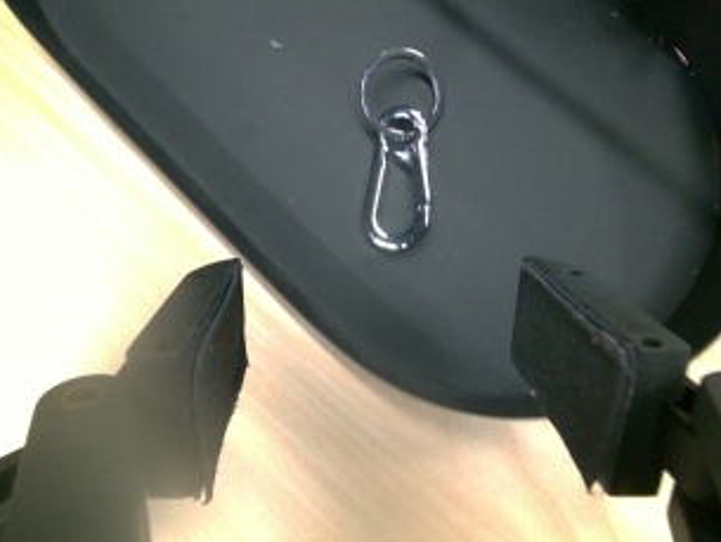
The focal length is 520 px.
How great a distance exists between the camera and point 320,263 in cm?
18.1

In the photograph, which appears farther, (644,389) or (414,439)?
(414,439)

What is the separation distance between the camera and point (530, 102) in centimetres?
18.1

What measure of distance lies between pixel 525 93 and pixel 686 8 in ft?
0.172

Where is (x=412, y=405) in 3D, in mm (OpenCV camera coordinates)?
(17, 46, 176)

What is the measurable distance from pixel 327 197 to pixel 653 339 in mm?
127

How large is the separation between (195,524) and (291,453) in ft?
0.138

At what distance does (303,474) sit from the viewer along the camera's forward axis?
0.176 meters

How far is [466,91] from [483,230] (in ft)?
0.164

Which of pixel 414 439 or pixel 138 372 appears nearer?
pixel 138 372

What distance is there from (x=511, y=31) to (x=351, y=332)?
0.120m

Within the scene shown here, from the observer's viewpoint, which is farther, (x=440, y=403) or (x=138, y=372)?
(x=440, y=403)

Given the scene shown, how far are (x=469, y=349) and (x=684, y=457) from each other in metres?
0.108

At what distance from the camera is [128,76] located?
189 mm

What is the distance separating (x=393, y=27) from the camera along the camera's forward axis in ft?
0.608

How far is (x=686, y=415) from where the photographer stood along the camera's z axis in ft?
0.231

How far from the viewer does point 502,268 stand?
178 mm

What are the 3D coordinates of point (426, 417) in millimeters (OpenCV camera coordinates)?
(22, 49, 175)

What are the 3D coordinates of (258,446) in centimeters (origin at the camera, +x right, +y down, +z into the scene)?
(-3.5, 6.1, 17.7)

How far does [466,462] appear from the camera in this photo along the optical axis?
174 mm

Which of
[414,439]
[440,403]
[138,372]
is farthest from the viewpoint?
[414,439]

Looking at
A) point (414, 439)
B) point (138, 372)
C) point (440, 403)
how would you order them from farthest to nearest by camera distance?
1. point (414, 439)
2. point (440, 403)
3. point (138, 372)

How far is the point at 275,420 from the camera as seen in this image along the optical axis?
177mm
